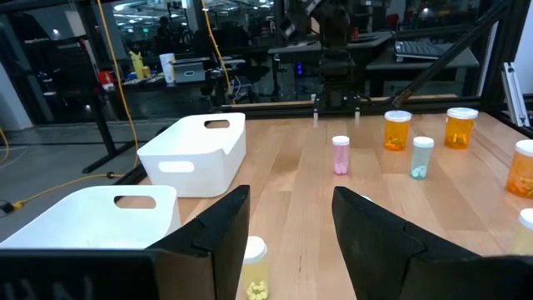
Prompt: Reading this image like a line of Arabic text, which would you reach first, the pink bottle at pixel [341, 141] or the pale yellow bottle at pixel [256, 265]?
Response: the pink bottle

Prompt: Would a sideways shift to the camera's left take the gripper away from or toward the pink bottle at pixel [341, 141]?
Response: away from

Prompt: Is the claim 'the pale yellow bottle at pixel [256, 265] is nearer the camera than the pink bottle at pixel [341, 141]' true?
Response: yes

